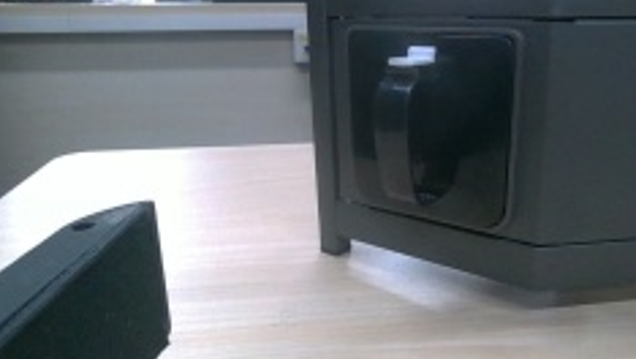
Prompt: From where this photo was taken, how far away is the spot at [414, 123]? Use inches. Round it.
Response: 7

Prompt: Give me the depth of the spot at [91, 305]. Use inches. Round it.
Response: 3

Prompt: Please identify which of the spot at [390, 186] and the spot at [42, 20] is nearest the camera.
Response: spot at [390, 186]

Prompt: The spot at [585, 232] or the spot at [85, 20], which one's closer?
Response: spot at [585, 232]

